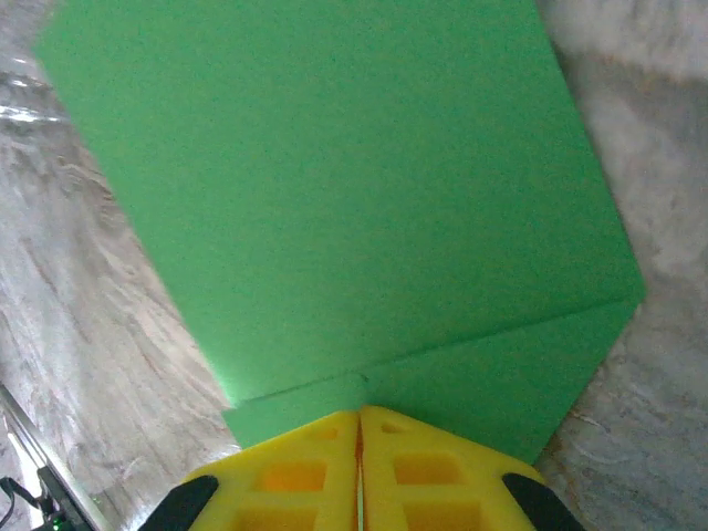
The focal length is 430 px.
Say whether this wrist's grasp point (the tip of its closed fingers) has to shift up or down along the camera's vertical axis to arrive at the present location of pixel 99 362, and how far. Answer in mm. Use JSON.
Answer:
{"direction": "down", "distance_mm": 23}

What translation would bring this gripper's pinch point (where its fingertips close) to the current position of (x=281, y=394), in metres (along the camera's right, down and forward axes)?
(-0.019, -0.004, 0.011)

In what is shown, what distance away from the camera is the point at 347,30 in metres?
0.075

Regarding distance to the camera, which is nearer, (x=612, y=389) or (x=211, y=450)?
(x=612, y=389)

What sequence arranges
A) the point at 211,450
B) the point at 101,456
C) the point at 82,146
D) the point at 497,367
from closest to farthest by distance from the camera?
1. the point at 497,367
2. the point at 211,450
3. the point at 82,146
4. the point at 101,456

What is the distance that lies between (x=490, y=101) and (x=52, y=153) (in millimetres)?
250

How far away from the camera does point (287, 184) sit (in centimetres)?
8.8

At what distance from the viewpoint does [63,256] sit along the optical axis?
0.259m

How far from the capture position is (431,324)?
0.084 meters

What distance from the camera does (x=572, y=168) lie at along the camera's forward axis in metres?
0.067

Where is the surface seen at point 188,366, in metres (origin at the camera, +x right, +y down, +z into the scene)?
(-0.068, 0.041, 0.177)

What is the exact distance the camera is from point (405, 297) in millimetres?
85

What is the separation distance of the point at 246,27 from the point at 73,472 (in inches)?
17.42

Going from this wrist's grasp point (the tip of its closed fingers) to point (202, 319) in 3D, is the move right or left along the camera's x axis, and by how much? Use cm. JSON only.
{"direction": "left", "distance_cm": 3.9}

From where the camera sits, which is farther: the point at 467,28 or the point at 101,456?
the point at 101,456

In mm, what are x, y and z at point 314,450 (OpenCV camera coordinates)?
(-7, 31, 72)

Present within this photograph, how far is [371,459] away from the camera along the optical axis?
0.069 metres

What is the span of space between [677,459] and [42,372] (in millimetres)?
450

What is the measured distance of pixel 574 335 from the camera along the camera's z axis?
7.2 cm

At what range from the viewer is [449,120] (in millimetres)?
72

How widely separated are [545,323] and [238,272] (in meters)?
0.065

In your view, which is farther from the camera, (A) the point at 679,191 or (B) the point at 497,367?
(B) the point at 497,367

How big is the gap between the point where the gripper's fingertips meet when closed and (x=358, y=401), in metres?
0.006

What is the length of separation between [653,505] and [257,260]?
86mm

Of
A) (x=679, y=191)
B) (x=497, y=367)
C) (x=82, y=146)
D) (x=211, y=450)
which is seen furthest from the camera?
(x=82, y=146)

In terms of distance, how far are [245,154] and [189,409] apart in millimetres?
138

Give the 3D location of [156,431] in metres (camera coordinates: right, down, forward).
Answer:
(-0.102, 0.085, 0.219)
